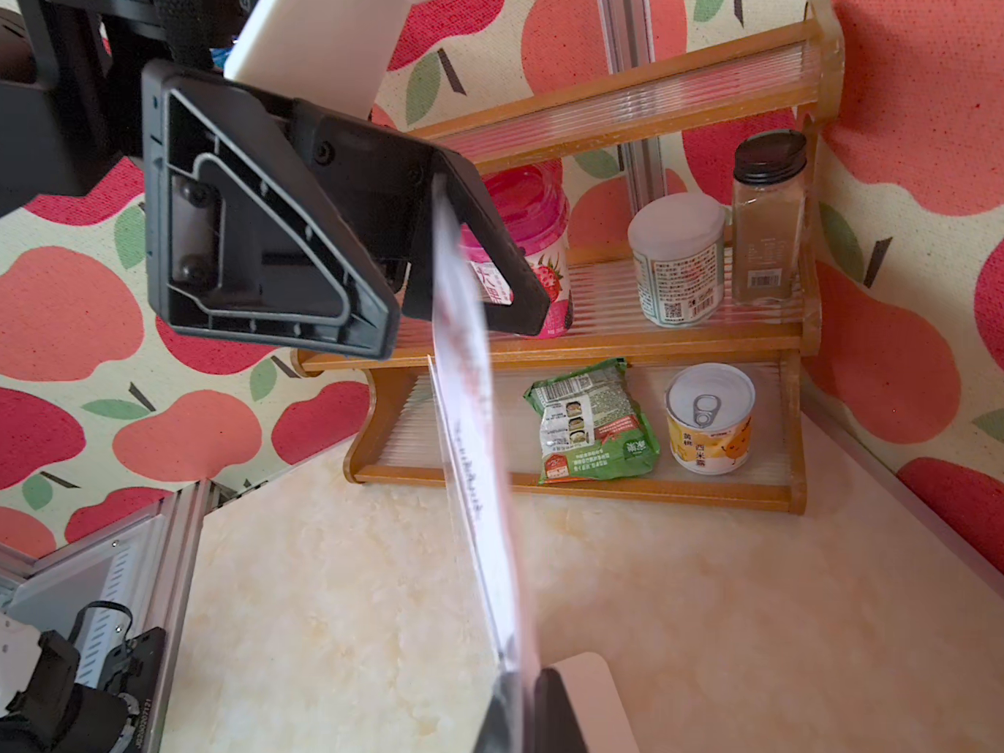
Operator: is the white-lidded jar at pixel (676,226) too wide for a gripper opening of 40 mm?
Robot: yes
Operator: Holding the camera still, in which sideways direction must the can at pixel (711,397) be moved to be centred in the image?
Robot: left
Operator: From the spice bottle at pixel (769,159), in which camera directions and by how much does the white-lidded jar at pixel (676,226) lie? Left/right, up/down, forward/back please. No need to be exact.
Robot: left: 46 mm, down: 24 mm, forward: 44 mm
Operator: On screen, must the spice bottle at pixel (769,159) move down or up to reach the can at pixel (711,397)?
Robot: down
